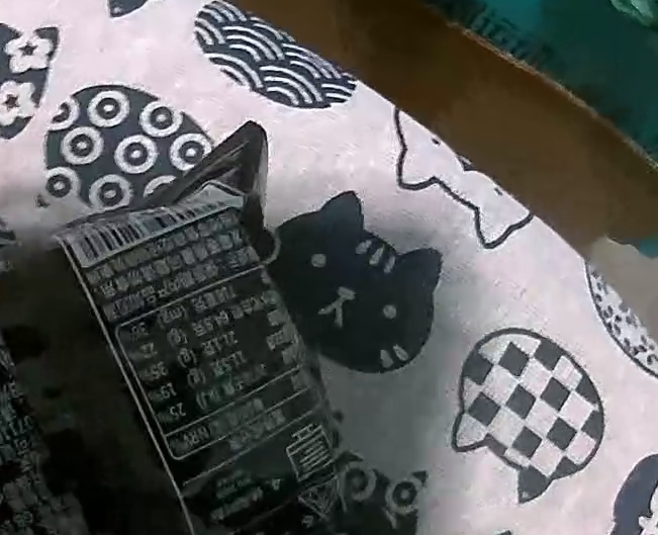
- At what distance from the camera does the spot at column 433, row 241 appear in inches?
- Somewhere near 5.5 inches.
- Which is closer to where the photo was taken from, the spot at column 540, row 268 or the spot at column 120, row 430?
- Closer: the spot at column 120, row 430
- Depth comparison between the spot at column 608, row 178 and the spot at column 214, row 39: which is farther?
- It would be the spot at column 608, row 178.
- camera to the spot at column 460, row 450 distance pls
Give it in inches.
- 5.3 inches from the camera.
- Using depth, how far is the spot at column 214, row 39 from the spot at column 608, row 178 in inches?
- Roughly 10.3 inches in a straight line.
